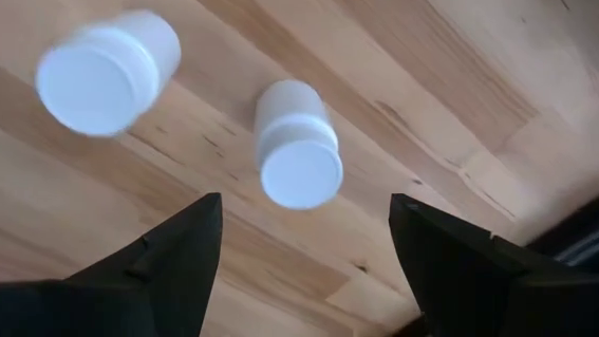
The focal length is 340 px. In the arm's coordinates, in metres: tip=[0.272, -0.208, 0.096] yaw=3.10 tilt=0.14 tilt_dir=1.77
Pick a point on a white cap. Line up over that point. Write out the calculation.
White cap: at (297, 146)
Where the gripper would land: (301, 152)
Error right in the image ~ -0.002 m
Error up in the image ~ 0.003 m
Image right, in the arm's axes = (cos(yaw), sin(yaw)) = (cos(3.10), sin(3.10)) = (-0.999, 0.042)
Image up, in the arm's axes = (-sin(yaw), cos(yaw)) = (-0.042, -0.999)
Move = error right * image right + error up * image up = -0.002 * (-0.999, 0.042) + 0.003 * (-0.042, -0.999) = (0.002, -0.003) m
Target = tip + move = (0.272, -0.208) + (0.002, -0.003) = (0.274, -0.211) m
Distance to move = sqrt(0.002**2 + (-0.003)**2) = 0.004 m
Lined up before moving (within 0.02 m)? 0.004 < 0.02, so yes
